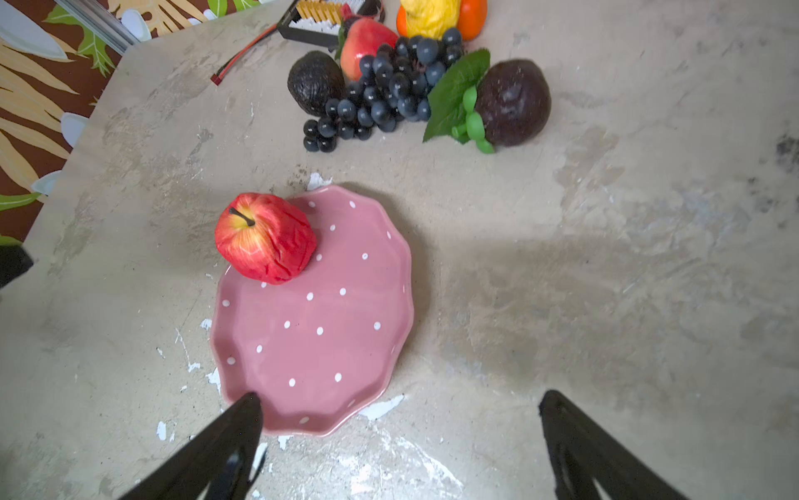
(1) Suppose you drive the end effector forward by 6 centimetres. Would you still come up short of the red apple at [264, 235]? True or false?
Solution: true
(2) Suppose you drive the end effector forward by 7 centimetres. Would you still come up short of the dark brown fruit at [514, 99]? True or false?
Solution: true
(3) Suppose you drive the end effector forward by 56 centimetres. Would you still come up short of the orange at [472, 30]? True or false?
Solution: false
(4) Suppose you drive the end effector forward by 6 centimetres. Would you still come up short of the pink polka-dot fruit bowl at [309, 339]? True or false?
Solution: true
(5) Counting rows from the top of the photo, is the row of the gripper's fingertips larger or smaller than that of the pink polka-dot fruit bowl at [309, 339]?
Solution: larger
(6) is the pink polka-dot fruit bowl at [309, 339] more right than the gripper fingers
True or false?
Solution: false
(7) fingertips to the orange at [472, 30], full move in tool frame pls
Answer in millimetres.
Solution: 74 millimetres to the right, then 147 millimetres up, then 287 millimetres forward
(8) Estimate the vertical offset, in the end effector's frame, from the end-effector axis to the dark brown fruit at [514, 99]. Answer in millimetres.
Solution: 88 millimetres up
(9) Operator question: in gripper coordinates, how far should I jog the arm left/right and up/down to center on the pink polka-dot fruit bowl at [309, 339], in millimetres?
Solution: 78 millimetres to the left, then 85 millimetres down
